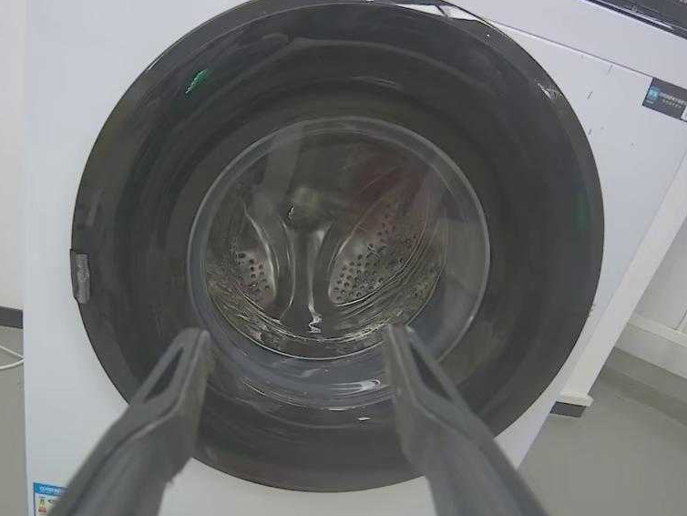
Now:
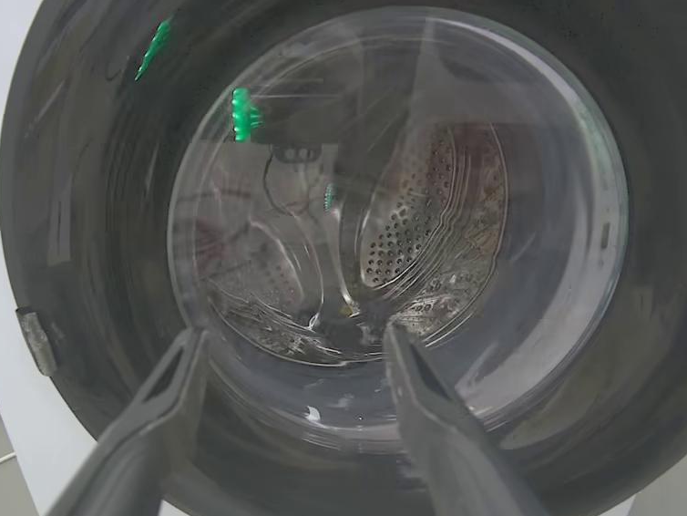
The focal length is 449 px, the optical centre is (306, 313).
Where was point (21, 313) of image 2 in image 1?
[75, 252]
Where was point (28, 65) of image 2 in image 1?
[137, 89]
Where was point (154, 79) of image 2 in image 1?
[218, 120]
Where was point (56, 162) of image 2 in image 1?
[135, 156]
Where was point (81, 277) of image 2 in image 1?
[126, 238]
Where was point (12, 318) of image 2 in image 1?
[61, 255]
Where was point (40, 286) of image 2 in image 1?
[96, 237]
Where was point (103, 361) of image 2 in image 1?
[122, 301]
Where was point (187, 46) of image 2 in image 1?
[246, 105]
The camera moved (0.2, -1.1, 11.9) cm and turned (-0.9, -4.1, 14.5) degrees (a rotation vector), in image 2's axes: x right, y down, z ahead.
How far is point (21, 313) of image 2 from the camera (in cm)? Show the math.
Match in image 1: (75, 252)
Lens distortion: small
With the camera's turn undone = (75, 252) rotated by (0.9, 4.1, -14.5) degrees = (105, 301)
Parallax in x = 105 - 21 = 84 px
Pixels from centre = 105 - 306 = -201 px
Depth = (focal length × move right - pixels from centre × move ahead) / parallax = (449 × 0.2 - (-201) × 11.9) / 84 = (89.8 - (-2391.9)) / 84 = 2481.7 / 84 = 29.5 cm
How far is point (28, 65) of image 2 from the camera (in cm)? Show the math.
Match in image 1: (137, 89)
Lens distortion: too large to triangulate
Depth by eye ≈ 23.5 cm
